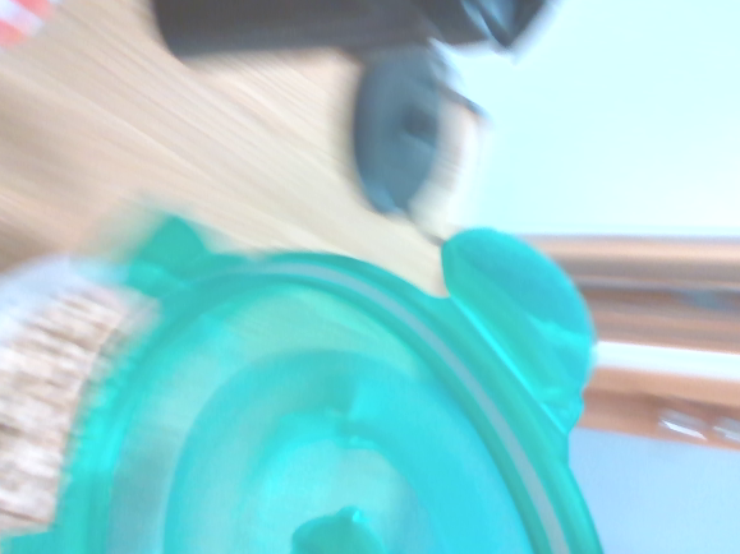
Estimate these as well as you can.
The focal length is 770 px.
Q1. In three-dimensional space, how far apart are point (x=122, y=9) and point (x=401, y=89), in centimeters? Just the number.
A1. 24.2

Q2. Measure the straight-line distance from point (x=428, y=218) to point (x=210, y=170). (in centimeters) Just the number.
A2. 25.4

Q3. Identify the one closer to the camera: point (x=96, y=243) or point (x=289, y=190).
A3. point (x=96, y=243)

Q4. Depth estimate for point (x=210, y=170), please. (in centimeters) Just the number.
A4. 48.2

Q5. what is distance between point (x=262, y=156) and point (x=289, y=190)
(in centimeters) Just the number.
A5. 3.3

Q6. Please verify whether the lens is less than 38 cm from point (x=428, y=218).
A6. no

Q7. Quick one: depth of point (x=401, y=89), in centimeters? Just the number.
A7. 60.4

Q8. What distance separates point (x=262, y=156) from the camera, in centimeters? Just the number.
A8. 51.6

